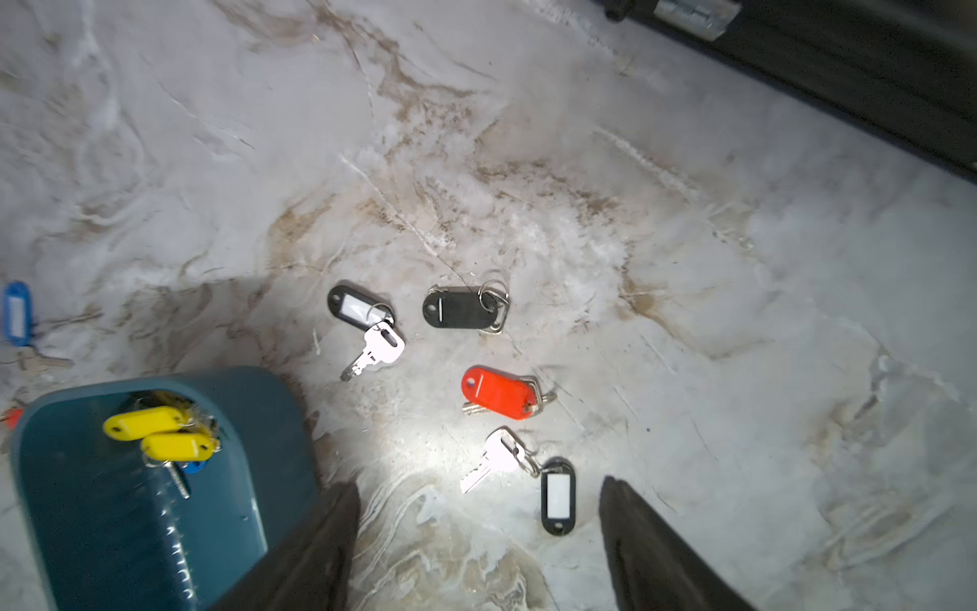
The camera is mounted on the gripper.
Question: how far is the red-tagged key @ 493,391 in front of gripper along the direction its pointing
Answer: 111 millimetres.

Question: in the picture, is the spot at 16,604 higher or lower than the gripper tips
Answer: Lower.

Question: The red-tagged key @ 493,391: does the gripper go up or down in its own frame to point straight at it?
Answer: Down.

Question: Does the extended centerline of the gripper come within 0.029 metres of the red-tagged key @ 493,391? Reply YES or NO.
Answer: NO.

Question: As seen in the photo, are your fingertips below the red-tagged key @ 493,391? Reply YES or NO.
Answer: YES.

